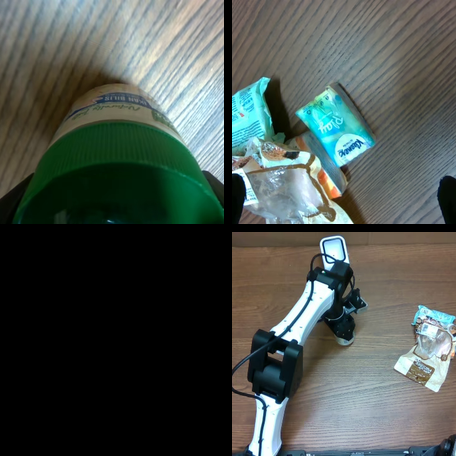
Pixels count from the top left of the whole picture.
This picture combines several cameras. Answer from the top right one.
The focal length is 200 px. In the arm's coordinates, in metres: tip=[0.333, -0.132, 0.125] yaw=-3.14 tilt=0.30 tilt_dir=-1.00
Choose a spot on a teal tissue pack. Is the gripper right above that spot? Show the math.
Teal tissue pack: at (334, 127)
Spot straight below the gripper: (361, 128)
Gap right in the picture ≈ -0.026 m
Gap up in the picture ≈ 0.000 m
Picture right, in the arm's axes = (cos(yaw), sin(yaw)) = (cos(-3.14), sin(-3.14)) = (-1.000, -0.002)
Picture up, in the arm's axes = (-sin(yaw), cos(yaw)) = (0.002, -1.000)
Move = gap right · picture right + gap up · picture up = -0.026 · (-1.000, -0.002) + 0.000 · (0.002, -1.000) = (0.026, 0.000) m
Goal = tip + move = (0.333, -0.132) + (0.026, 0.000) = (0.359, -0.132) m
Distance to move = √(0.026² + 0.000²) = 0.026 m
Lined up (within 0.02 m)? 0.026 ≥ 0.02, so no
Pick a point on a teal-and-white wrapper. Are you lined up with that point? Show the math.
Teal-and-white wrapper: at (236, 118)
Spot straight below the gripper: (361, 128)
Gap right in the picture ≈ -0.141 m
Gap up in the picture ≈ 0.003 m
Picture right, in the arm's axes = (cos(yaw), sin(yaw)) = (cos(-3.14), sin(-3.14)) = (-1.000, -0.002)
Picture up, in the arm's axes = (-sin(yaw), cos(yaw)) = (0.002, -1.000)
Move = gap right · picture right + gap up · picture up = -0.141 · (-1.000, -0.002) + 0.003 · (0.002, -1.000) = (0.141, -0.003) m
Goal = tip + move = (0.333, -0.132) + (0.141, -0.003) = (0.474, -0.135) m
Distance to move = √(0.141² + (-0.003)²) = 0.141 m
Lined up (within 0.02 m)? 0.141 ≥ 0.02, so no
